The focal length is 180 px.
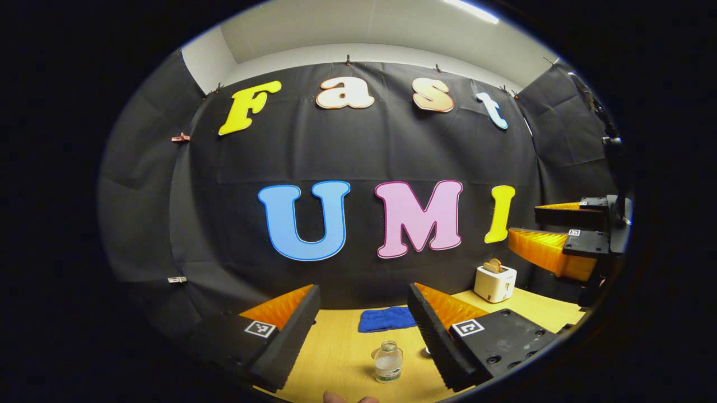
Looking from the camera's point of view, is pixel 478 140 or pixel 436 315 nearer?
pixel 436 315

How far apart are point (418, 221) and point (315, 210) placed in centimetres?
37.1

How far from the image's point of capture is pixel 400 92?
627 mm

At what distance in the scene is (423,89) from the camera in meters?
0.630

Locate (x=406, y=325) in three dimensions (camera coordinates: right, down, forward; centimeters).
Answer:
(19.1, 54.5, 53.2)

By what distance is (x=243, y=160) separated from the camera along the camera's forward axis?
1.925 ft

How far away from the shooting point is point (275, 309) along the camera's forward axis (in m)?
0.095

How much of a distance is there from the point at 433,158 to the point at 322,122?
1.478 ft

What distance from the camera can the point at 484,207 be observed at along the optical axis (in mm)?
647

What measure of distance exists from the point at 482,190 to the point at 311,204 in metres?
0.709

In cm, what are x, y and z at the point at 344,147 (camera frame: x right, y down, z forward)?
(-5.0, -22.7, 60.8)

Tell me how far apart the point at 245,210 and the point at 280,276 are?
0.326 meters

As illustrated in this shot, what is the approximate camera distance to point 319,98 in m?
0.608

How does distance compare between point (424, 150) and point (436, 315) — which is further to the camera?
point (424, 150)

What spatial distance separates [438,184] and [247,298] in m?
1.007

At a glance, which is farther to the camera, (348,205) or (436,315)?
(348,205)

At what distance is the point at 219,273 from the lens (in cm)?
57.8

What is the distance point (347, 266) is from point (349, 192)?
1.002 ft

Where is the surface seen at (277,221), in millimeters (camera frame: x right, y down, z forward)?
(-289, 75, 593)

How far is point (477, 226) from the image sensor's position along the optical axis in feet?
2.127

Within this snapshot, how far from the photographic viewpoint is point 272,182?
590mm
